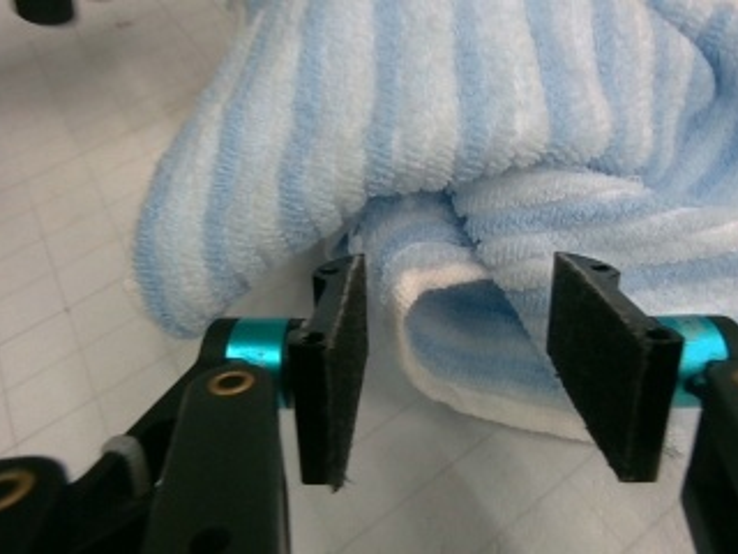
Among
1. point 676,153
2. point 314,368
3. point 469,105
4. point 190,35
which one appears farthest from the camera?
point 190,35

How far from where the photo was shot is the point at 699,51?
154mm

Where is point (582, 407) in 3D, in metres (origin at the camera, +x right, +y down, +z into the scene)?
(0.038, 0.023, 0.086)

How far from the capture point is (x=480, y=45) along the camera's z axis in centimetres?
13.5

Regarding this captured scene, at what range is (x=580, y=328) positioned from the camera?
0.286ft

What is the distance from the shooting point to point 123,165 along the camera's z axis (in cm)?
21.6

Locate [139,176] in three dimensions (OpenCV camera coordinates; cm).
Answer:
(-9.3, -4.1, 21.1)

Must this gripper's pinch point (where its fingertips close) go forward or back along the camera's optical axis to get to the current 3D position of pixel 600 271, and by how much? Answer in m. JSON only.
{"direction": "back", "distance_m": 0.022}

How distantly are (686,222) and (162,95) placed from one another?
22.6 cm

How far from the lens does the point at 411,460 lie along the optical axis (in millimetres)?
129

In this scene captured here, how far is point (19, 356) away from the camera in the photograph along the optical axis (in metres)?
0.169

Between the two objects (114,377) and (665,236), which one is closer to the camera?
(665,236)

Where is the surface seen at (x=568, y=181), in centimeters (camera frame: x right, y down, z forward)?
(5.4, -2.6, 13.3)

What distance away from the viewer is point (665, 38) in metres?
0.153

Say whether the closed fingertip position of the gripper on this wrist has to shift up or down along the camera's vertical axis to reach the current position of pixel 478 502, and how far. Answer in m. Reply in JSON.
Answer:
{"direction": "down", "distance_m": 0.049}

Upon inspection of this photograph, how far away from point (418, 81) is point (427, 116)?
0.035 feet

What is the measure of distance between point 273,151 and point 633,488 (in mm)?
117

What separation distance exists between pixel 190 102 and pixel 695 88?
20.5 cm

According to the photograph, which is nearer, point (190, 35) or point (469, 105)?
point (469, 105)

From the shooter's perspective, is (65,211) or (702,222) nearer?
(702,222)

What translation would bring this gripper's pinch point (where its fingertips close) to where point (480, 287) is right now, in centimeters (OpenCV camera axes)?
(1.3, -0.4, 2.5)

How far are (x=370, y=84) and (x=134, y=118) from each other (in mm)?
148

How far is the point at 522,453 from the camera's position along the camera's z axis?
12.5 cm

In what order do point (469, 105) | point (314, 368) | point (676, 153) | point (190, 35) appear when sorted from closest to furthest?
point (314, 368) → point (469, 105) → point (676, 153) → point (190, 35)

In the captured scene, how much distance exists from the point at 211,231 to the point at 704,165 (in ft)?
0.501

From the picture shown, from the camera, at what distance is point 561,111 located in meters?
0.129

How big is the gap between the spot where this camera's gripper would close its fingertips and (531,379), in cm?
2.8
